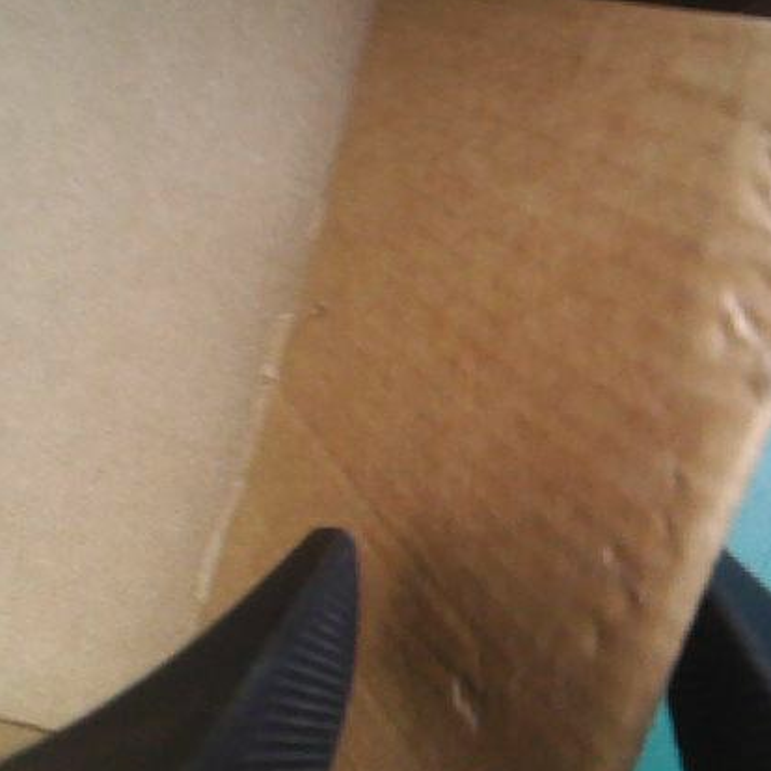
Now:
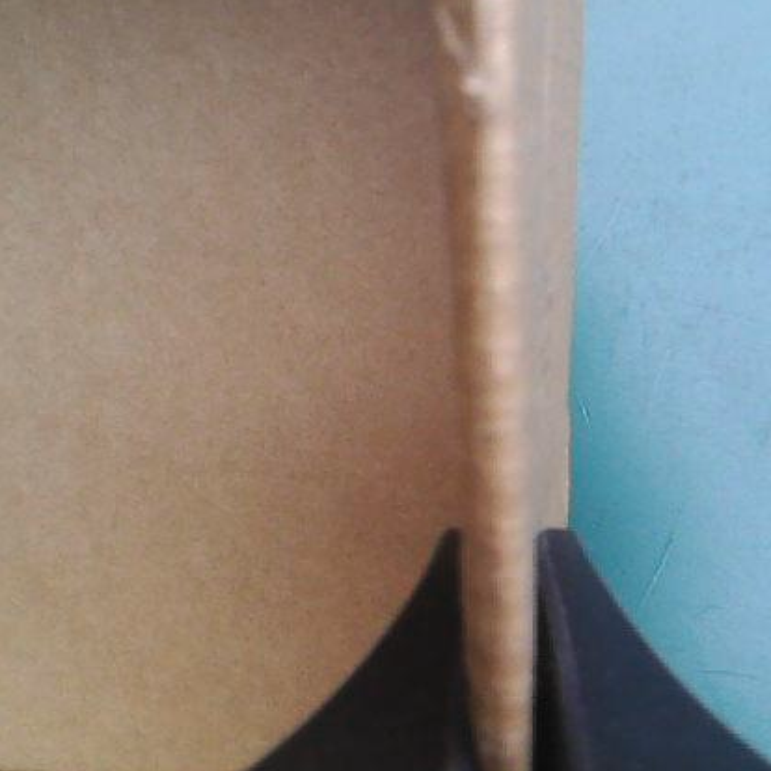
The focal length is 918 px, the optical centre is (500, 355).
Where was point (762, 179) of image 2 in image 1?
out of view
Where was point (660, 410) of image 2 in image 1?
hidden
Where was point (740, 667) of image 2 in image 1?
out of view
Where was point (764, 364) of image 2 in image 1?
out of view
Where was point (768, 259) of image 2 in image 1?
out of view
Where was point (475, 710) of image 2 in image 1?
on the gripper
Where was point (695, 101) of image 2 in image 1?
out of view
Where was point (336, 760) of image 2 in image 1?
on the gripper
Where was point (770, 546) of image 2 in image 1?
out of view
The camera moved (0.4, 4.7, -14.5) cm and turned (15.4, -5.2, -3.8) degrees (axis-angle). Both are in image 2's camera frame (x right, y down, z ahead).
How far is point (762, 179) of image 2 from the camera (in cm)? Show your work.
Match in image 1: out of view, so can't triangulate
Depth ≈ 32.7 cm
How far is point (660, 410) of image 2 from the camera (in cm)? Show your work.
Match in image 1: hidden, so can't triangulate
Depth ≈ 32.5 cm
